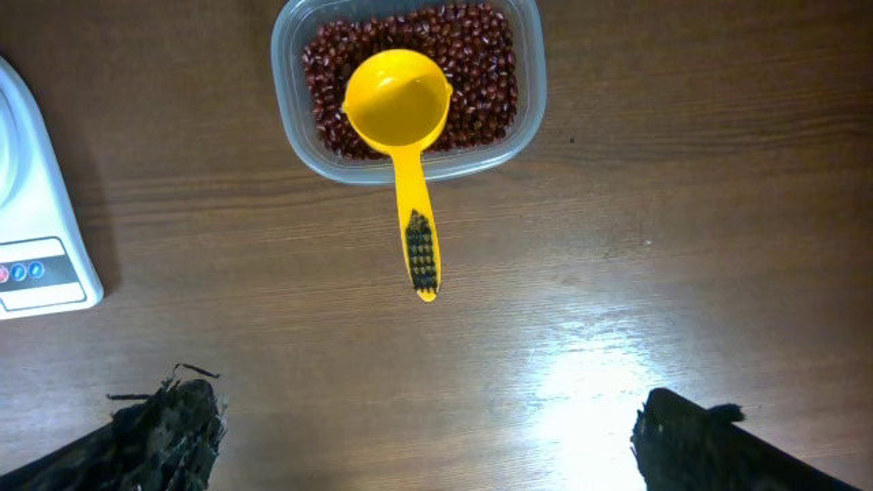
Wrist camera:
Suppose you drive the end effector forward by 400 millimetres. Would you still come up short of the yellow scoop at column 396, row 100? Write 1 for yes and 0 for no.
0
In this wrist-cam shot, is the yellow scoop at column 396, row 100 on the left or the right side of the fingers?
left
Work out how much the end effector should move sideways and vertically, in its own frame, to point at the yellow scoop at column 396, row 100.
left 24 millimetres, up 38 millimetres
